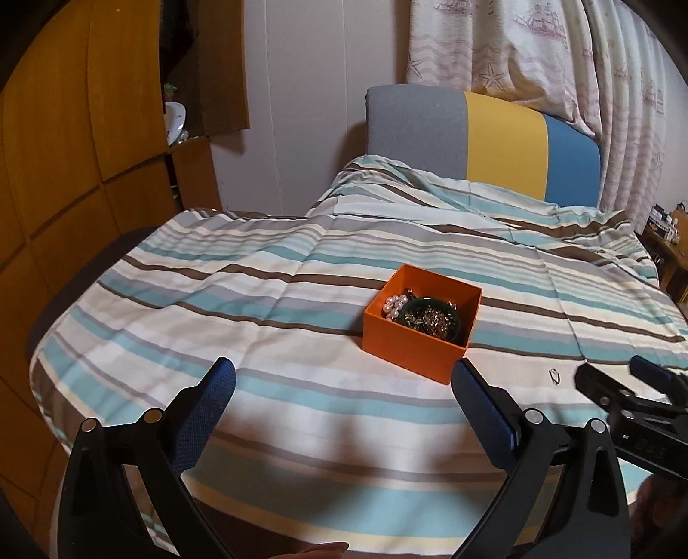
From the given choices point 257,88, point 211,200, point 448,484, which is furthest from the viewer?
point 211,200

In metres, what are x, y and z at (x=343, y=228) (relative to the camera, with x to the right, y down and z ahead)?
(-0.001, -0.109, 0.482)

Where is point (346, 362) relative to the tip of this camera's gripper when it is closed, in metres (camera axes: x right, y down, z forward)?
(0.003, 0.041, 0.135)

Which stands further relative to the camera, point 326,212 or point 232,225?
point 326,212

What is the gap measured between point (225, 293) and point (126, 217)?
2.972 ft

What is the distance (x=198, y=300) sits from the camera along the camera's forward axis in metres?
0.34

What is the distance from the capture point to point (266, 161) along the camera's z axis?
1.31 metres

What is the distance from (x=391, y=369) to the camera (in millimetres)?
257

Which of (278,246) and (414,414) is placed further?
(278,246)

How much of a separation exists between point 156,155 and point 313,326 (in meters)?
1.17

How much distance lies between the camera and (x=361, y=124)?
1.11 metres

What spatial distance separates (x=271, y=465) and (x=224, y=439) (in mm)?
51

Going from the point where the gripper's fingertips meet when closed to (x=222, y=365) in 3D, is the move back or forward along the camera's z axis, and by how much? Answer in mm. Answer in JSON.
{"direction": "back", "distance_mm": 35}

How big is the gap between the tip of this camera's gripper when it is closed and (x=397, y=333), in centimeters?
11.7

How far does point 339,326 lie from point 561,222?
41.96 inches

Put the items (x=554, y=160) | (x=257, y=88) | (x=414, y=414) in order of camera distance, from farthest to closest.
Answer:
(x=257, y=88)
(x=554, y=160)
(x=414, y=414)

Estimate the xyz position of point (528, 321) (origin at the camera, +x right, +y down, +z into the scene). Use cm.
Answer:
(25.8, 4.6, 30.4)

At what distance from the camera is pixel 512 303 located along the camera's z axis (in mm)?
332

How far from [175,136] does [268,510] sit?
161.8 cm

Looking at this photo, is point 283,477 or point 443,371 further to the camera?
point 443,371

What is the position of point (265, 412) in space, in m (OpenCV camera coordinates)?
(-0.073, 0.116, 0.220)

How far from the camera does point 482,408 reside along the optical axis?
77 millimetres

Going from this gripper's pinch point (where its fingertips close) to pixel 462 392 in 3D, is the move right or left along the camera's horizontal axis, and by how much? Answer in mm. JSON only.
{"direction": "right", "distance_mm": 49}

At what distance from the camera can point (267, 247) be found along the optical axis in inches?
16.23

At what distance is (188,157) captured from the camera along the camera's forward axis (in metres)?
1.11

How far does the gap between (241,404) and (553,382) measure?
1.121 ft

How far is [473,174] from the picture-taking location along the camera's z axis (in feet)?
2.80
